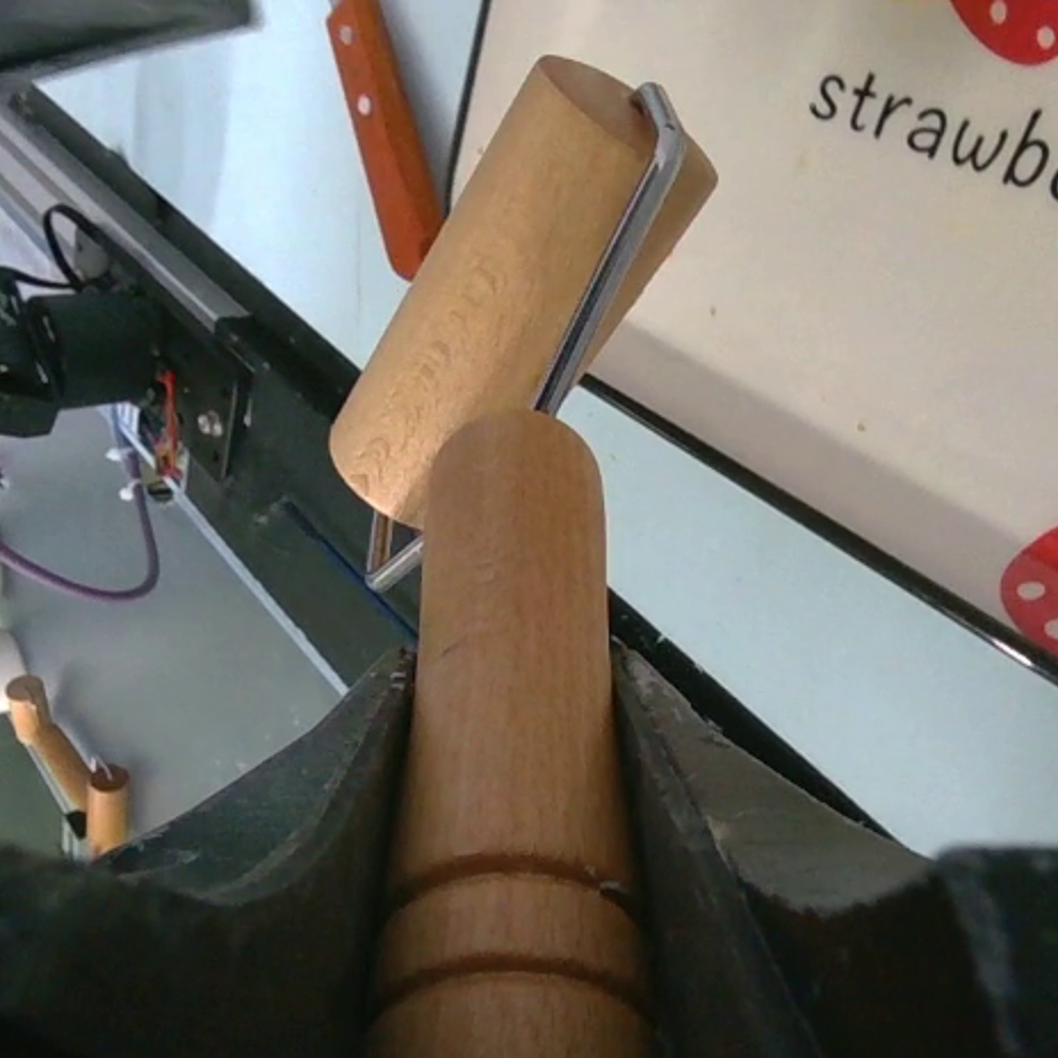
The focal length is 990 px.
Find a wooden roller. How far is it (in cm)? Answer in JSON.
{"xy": [464, 352], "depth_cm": 19.2}
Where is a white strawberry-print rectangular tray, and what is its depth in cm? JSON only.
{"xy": [1054, 313], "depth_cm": 23.7}
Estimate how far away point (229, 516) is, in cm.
55.4
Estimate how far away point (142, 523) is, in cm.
62.2
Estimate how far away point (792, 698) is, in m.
0.318
